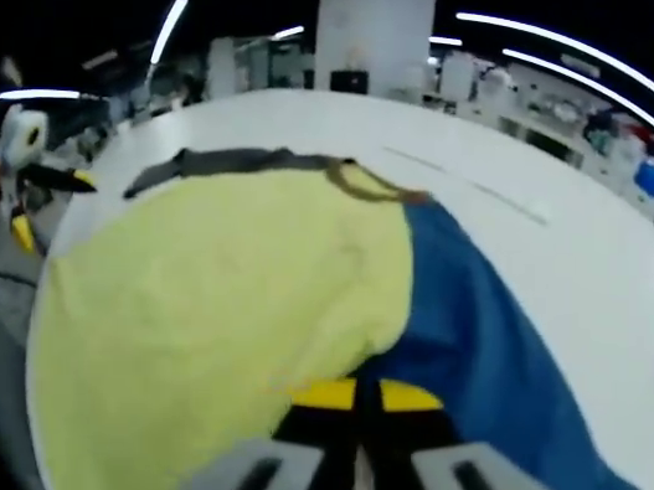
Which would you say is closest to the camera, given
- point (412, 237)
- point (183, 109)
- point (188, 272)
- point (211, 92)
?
point (188, 272)

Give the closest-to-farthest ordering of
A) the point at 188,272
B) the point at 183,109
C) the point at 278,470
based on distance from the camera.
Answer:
the point at 278,470
the point at 188,272
the point at 183,109

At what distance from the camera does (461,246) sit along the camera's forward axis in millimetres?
196

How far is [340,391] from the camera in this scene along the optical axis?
9.1 cm

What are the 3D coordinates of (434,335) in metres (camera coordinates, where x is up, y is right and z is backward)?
(-0.049, 0.058, -0.127)

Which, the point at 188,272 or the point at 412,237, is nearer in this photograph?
the point at 188,272

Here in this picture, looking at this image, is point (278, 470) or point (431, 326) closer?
point (278, 470)

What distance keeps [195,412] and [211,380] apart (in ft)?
0.069

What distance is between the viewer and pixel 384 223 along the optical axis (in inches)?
8.58

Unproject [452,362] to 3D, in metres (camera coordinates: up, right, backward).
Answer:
(-0.061, 0.064, -0.114)

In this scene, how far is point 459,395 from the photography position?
0.100 m

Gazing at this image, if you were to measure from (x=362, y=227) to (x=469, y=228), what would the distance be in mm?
110

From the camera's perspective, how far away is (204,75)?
12.588 feet

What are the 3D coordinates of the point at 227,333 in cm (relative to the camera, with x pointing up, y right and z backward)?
(-5.1, -6.0, -14.0)

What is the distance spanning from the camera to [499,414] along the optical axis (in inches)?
3.53

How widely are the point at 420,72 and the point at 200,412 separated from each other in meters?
2.516

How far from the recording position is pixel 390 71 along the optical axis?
6.767ft

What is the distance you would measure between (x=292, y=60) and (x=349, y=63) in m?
2.982

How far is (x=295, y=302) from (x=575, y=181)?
0.700 meters

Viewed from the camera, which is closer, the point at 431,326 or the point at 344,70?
the point at 431,326

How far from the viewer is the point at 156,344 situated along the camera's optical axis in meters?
0.130

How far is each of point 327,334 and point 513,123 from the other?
2552mm

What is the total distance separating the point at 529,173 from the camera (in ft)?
1.276
